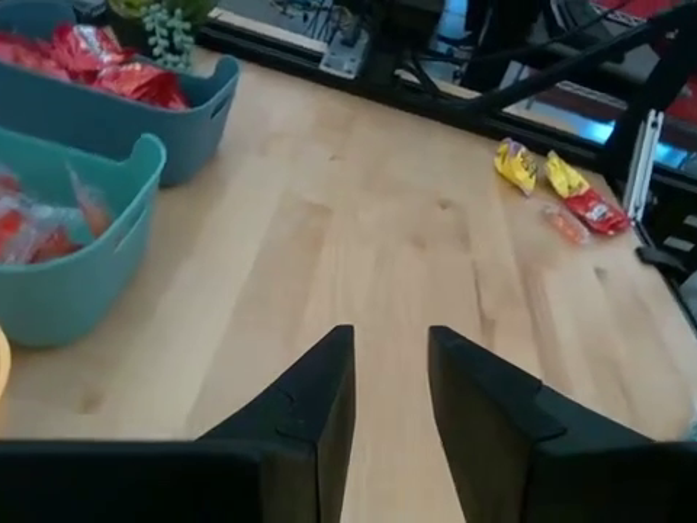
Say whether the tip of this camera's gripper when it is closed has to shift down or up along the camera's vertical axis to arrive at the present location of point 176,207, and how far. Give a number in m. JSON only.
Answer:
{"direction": "up", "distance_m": 0.065}

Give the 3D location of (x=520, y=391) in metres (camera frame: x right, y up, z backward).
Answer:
(0.026, -0.020, -0.072)

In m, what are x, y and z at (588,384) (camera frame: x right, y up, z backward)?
(0.188, -0.096, -0.362)

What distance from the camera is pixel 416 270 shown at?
410 millimetres

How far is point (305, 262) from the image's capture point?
14.98 inches

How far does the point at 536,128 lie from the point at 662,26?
187 millimetres

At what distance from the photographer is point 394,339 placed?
1.130ft

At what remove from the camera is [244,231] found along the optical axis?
38.8 centimetres

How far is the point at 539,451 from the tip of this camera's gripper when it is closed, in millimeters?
54

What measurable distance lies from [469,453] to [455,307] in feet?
1.04

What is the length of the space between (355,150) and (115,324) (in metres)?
0.34

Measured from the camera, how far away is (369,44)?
64.2 centimetres

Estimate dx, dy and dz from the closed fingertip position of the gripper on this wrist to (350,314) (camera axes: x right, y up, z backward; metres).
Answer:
(-0.010, -0.019, -0.242)

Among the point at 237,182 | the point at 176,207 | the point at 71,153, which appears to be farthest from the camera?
the point at 237,182

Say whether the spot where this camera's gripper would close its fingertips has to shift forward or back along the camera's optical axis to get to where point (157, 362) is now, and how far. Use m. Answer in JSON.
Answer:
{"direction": "forward", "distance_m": 0.171}

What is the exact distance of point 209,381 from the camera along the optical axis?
281 millimetres

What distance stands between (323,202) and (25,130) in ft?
0.80

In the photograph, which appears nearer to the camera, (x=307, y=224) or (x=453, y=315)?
(x=453, y=315)

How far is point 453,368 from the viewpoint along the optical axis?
0.281 feet

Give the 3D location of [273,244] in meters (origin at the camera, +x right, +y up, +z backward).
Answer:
(-0.061, 0.014, -0.385)

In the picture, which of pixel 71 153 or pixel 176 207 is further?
pixel 176 207

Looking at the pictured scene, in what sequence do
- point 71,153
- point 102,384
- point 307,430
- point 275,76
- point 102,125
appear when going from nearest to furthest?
point 307,430 → point 102,384 → point 71,153 → point 102,125 → point 275,76

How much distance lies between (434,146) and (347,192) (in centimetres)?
19.2

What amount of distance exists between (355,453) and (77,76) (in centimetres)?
37.3

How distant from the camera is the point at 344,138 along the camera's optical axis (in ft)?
1.82

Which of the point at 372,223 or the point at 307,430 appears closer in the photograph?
the point at 307,430

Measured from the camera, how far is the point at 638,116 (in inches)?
25.72
